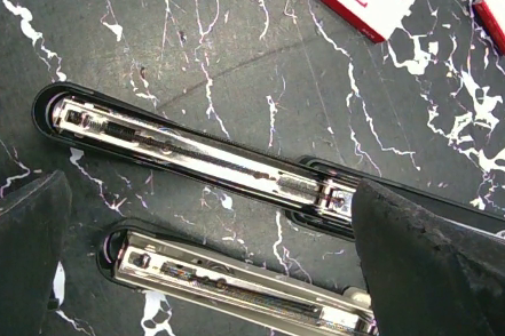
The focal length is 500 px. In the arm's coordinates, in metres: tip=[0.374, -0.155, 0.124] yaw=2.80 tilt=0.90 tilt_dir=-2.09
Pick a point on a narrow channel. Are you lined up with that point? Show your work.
Narrow channel: at (173, 144)
Where the gripper would land if lowered vertically: (170, 166)
Gap right in the image ≈ 0.002 m
Gap up in the image ≈ 0.010 m
Image right, in the arm's axes = (cos(yaw), sin(yaw)) = (cos(2.80), sin(2.80)) = (-0.942, 0.335)
Image up, in the arm's axes = (-sin(yaw), cos(yaw)) = (-0.335, -0.942)
Move = gap right × image right + gap up × image up = 0.002 × (-0.942, 0.335) + 0.010 × (-0.335, -0.942) = (-0.005, -0.009) m
Goal = tip + move = (0.374, -0.155) + (-0.005, -0.009) = (0.369, -0.164) m
Distance to move = √((-0.005)² + (-0.009)²) = 0.010 m
Lined up (within 0.02 m)? 0.010 < 0.02, so yes
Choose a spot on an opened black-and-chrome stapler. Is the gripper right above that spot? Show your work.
Opened black-and-chrome stapler: at (316, 192)
Where the gripper would land if lowered vertically: (170, 166)
Gap right in the image ≈ 0.072 m
Gap up in the image ≈ -0.014 m
Image right, in the arm's axes = (cos(yaw), sin(yaw)) = (cos(2.80), sin(2.80)) = (-0.942, 0.335)
Image up, in the arm's axes = (-sin(yaw), cos(yaw)) = (-0.335, -0.942)
Move = gap right × image right + gap up × image up = 0.072 × (-0.942, 0.335) + (-0.014) × (-0.335, -0.942) = (-0.063, 0.037) m
Goal = tip + move = (0.374, -0.155) + (-0.063, 0.037) = (0.311, -0.118) m
Distance to move = √((-0.063)² + 0.037²) = 0.073 m
Lined up (within 0.02 m)? 0.073 ≥ 0.02, so no
